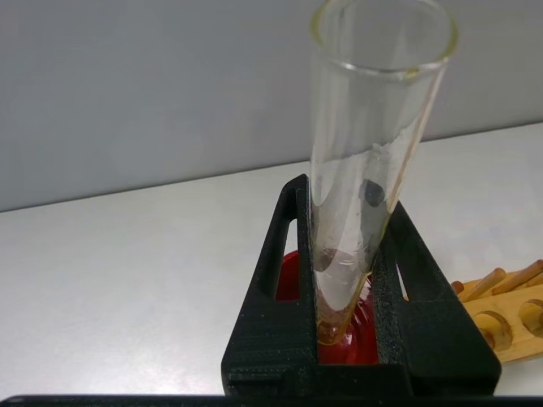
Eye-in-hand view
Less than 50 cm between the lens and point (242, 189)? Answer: Yes
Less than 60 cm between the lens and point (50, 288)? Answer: Yes
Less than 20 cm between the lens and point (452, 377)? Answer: Yes
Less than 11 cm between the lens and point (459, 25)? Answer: No
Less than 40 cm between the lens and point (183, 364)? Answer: Yes
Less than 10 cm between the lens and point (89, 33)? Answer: No
